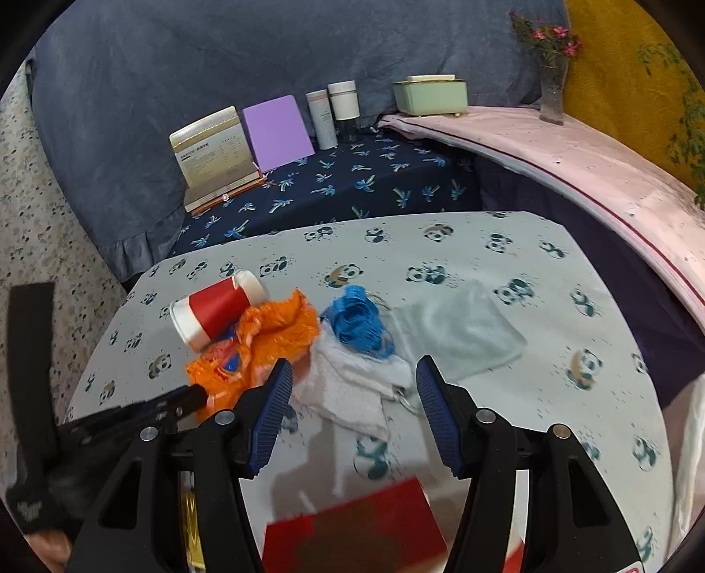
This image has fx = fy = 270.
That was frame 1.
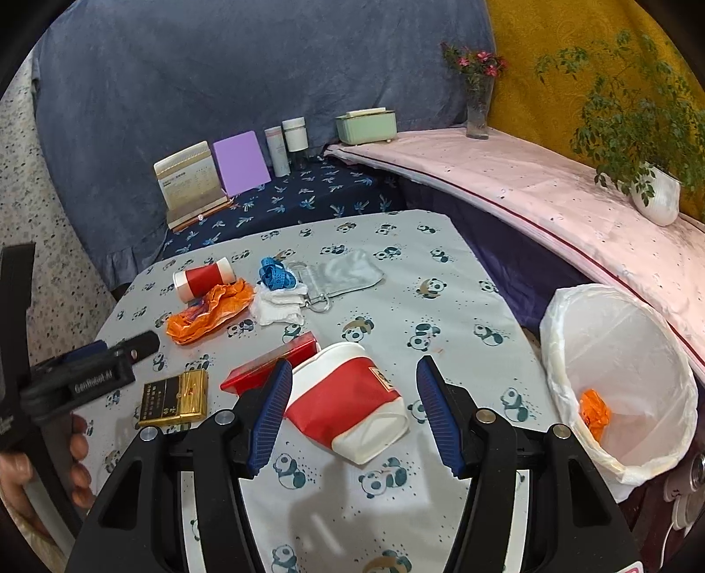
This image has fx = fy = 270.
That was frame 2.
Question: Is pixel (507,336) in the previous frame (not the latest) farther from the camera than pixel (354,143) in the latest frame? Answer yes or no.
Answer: no

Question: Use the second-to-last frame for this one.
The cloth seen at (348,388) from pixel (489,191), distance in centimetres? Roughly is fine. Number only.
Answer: 64

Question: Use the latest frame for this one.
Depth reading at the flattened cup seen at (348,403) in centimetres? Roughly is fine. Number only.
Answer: 18

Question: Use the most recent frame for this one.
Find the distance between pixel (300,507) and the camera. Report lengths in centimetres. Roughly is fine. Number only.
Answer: 15

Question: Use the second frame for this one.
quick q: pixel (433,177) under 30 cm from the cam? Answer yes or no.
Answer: no

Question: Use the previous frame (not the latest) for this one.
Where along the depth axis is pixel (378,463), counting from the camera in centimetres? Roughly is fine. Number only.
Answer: 14

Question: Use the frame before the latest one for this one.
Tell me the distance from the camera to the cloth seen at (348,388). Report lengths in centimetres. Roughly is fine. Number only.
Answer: 17

